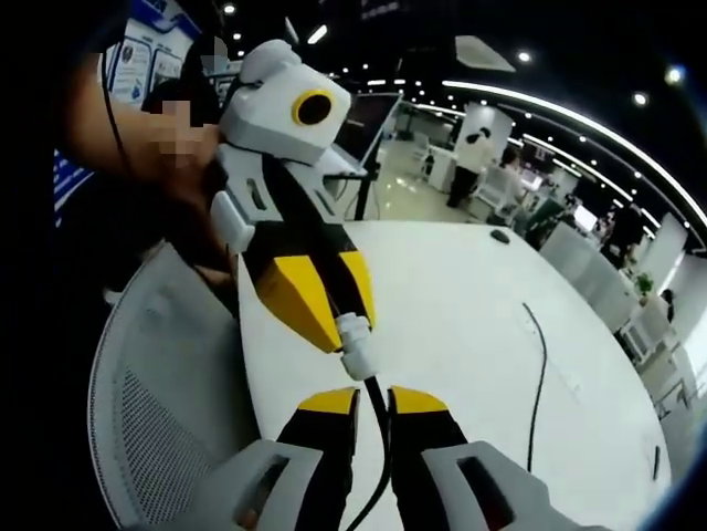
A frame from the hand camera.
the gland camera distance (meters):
0.11
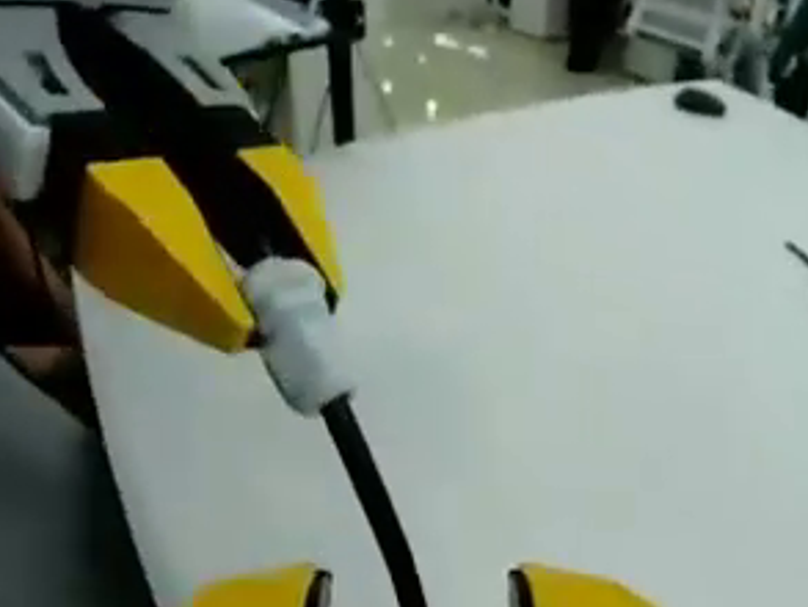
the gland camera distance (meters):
0.12
